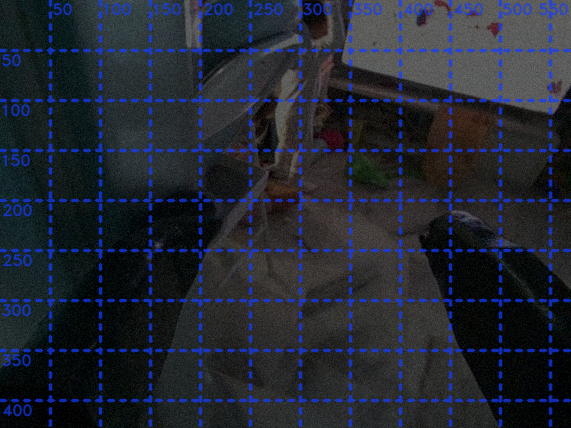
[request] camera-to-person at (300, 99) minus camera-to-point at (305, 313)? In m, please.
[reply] 0.333m
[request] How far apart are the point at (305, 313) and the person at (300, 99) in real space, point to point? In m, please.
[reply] 0.806m
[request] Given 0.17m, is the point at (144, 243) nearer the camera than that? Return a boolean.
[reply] True
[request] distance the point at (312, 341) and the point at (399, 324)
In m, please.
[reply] 0.278m
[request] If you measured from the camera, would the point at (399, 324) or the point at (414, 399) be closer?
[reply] The point at (414, 399)
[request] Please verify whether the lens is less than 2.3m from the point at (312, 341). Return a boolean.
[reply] True
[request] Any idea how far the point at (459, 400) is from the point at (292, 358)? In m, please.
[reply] 0.437m
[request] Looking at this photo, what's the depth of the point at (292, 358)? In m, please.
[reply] 0.959m
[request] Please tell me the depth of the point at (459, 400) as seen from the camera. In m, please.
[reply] 0.923m
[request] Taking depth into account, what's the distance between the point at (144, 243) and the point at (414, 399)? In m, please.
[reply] 1.029m
